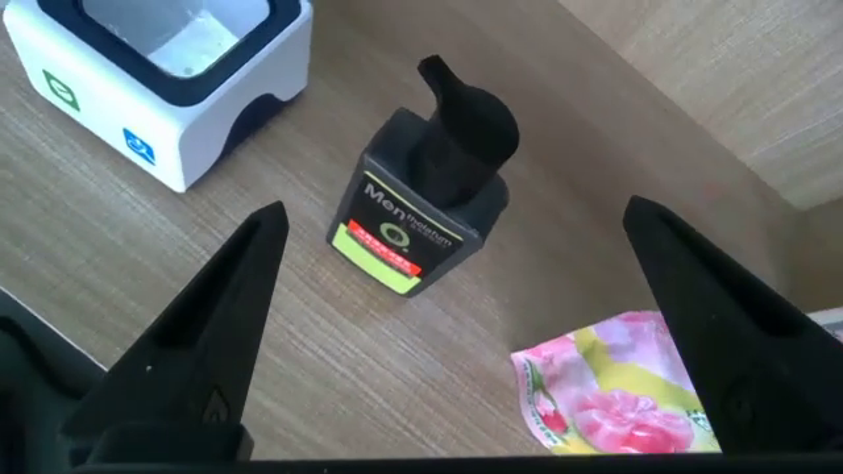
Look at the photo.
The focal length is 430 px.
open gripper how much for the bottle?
6.1 centimetres
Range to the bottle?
17.0 centimetres
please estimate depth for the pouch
18.3 centimetres
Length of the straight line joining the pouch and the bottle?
11.8 centimetres
